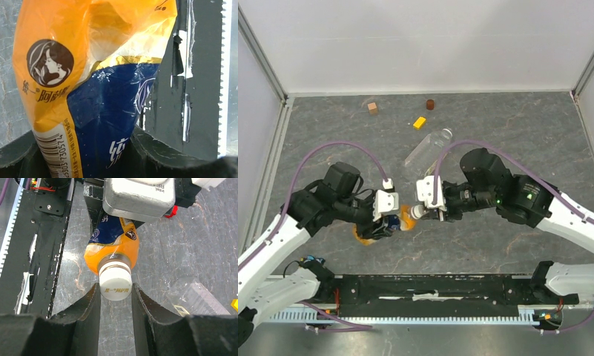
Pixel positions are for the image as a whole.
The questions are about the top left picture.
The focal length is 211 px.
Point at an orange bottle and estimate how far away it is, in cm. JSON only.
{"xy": [89, 70], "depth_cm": 7.2}
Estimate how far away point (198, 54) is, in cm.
31.3
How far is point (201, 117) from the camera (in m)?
0.310
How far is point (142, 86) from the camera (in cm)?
8.2
